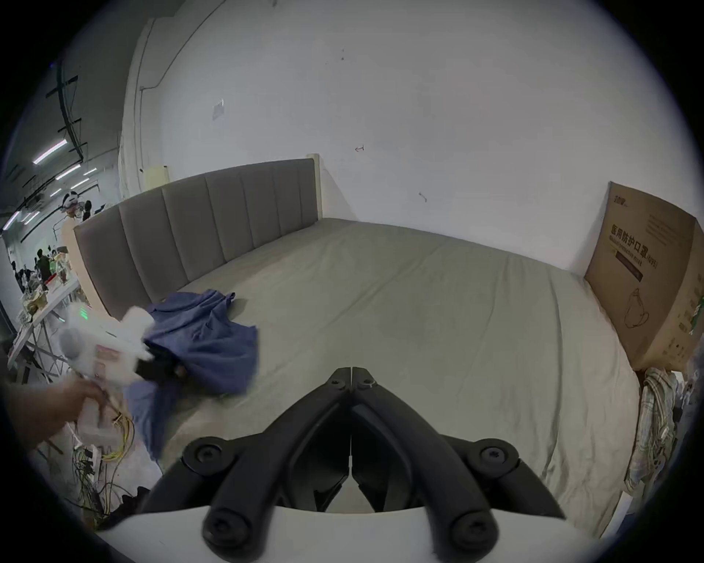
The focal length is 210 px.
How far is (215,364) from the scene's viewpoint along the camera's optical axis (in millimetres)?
324

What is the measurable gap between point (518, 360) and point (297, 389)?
427 mm

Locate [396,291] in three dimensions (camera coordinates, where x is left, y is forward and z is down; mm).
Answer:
(-114, 532, 24)

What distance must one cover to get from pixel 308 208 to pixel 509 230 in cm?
101.1

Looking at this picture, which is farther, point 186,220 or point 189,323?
point 186,220

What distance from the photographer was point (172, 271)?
1.746 ft

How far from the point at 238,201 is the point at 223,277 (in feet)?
1.027

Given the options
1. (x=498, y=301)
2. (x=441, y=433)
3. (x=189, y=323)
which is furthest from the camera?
(x=498, y=301)

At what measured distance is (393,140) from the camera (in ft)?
2.680

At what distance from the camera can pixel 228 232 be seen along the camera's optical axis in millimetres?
702

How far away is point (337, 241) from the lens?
33.26 inches

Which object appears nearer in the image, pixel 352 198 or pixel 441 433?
pixel 441 433

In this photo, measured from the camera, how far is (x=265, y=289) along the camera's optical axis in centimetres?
55.4

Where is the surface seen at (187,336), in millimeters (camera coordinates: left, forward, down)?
(376, 367, 124)

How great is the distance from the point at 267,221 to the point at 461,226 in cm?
88.4

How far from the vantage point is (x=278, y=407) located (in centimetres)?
27.4

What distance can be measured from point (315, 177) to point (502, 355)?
1150 mm

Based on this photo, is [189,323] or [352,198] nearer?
[189,323]

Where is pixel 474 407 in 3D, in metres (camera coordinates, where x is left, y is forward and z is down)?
(-0.195, 0.255, 0.200)

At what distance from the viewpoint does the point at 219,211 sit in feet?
2.106

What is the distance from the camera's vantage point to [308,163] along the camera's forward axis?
0.985 metres

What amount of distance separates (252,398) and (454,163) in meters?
1.034

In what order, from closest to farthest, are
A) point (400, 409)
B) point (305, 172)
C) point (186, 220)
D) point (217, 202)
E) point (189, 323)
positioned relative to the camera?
point (400, 409)
point (189, 323)
point (186, 220)
point (217, 202)
point (305, 172)
